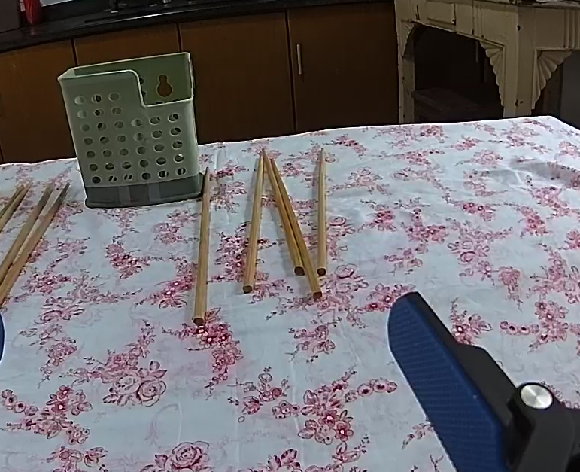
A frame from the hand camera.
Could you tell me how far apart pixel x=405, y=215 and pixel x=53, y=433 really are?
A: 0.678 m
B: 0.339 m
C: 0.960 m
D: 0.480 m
B

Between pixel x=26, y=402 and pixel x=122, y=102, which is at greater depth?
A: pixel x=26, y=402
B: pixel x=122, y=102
B

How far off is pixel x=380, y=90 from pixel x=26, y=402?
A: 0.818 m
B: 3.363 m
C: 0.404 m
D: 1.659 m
D

